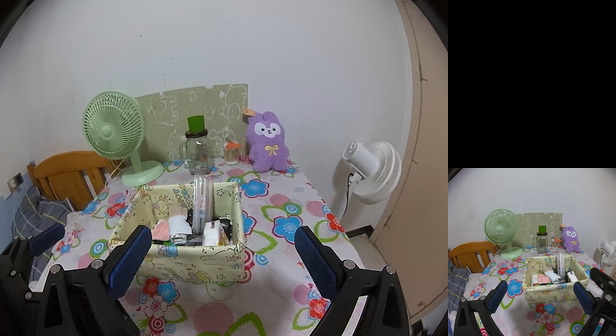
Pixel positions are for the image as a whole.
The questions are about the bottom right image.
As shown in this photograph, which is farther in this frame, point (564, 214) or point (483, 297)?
point (564, 214)

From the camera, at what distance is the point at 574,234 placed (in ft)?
1.784

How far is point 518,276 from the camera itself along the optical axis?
367mm

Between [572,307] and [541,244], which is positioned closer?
[572,307]

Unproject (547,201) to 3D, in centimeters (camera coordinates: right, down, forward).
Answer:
(10.7, -39.8, 52.8)

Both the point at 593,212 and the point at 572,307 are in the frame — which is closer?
the point at 572,307

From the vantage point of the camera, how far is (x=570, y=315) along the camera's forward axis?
0.168 metres

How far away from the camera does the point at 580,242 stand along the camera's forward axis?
66.6 centimetres

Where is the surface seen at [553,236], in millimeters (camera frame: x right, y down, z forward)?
(179, -132, 653)

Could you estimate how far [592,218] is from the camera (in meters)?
0.554

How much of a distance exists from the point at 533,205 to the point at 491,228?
36.1cm

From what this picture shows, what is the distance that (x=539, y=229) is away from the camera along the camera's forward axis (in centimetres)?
51.0

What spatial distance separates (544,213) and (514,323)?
679 mm

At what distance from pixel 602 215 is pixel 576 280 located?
824 millimetres

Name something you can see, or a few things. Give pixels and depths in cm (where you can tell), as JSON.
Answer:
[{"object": "cotton swab holder", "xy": [555, 243], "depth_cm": 58.9}, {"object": "purple plush rabbit", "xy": [571, 239], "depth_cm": 52.9}, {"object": "green lid", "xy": [542, 229], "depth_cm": 50.2}, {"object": "wooden headboard", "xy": [470, 254]}, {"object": "yellow fabric box", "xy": [549, 294], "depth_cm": 19.3}, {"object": "green desk fan", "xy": [501, 230], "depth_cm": 39.7}]

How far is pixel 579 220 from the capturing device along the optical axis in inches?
22.79

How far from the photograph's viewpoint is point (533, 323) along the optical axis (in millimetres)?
164

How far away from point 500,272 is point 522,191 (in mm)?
600
